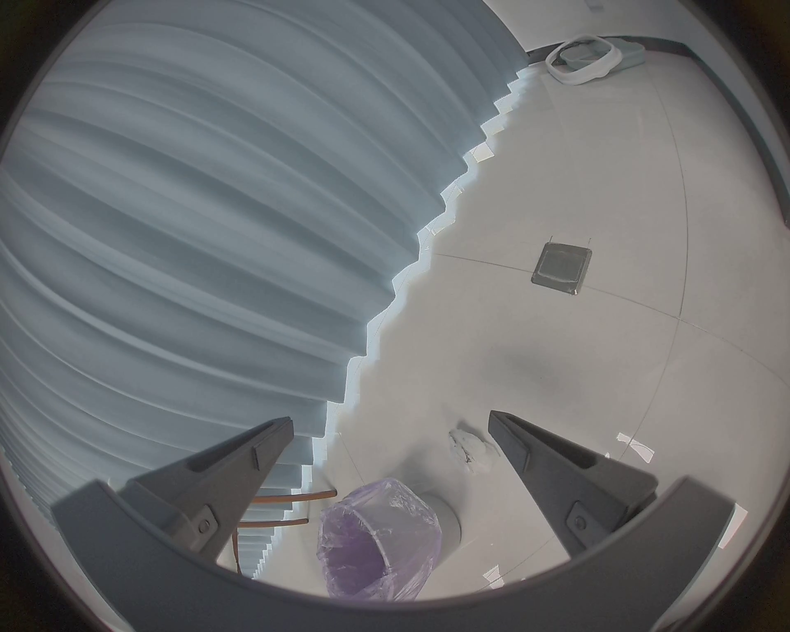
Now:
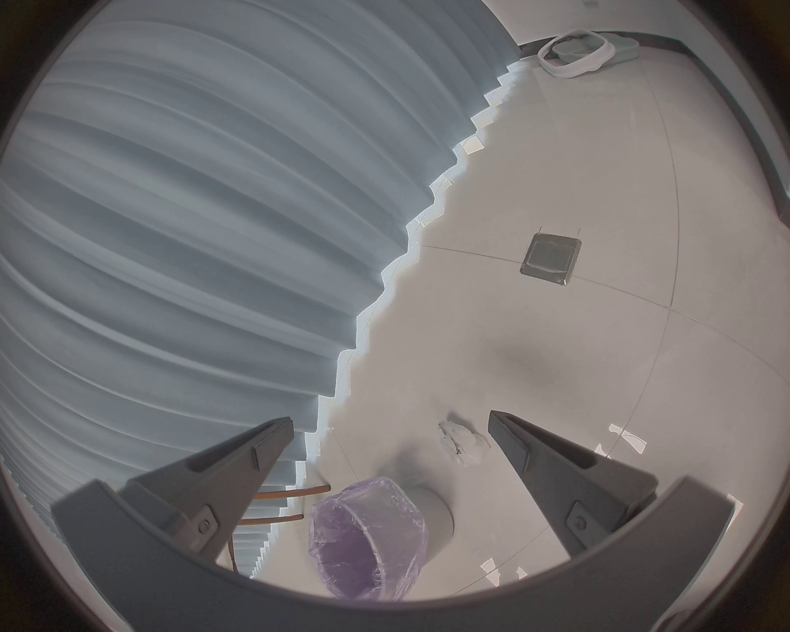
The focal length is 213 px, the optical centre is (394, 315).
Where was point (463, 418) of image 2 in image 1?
[472, 426]
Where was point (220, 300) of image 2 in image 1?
[233, 305]
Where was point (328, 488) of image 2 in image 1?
[335, 493]
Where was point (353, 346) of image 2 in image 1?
[363, 353]
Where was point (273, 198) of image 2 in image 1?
[287, 205]
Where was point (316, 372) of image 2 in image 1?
[325, 377]
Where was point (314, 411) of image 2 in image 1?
[323, 416]
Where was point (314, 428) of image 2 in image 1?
[322, 434]
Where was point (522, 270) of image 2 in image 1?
[533, 280]
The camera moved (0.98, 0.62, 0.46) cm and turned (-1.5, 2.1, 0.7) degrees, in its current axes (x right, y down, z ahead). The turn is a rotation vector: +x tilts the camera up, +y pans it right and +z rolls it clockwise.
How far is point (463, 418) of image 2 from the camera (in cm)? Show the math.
In image 1: (472, 426)
Lens distortion: too large to triangulate
Depth by eye ≈ 44.4 cm
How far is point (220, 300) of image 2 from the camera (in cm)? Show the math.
In image 1: (233, 305)
Lens distortion: too large to triangulate
Depth by eye ≈ 47.6 cm
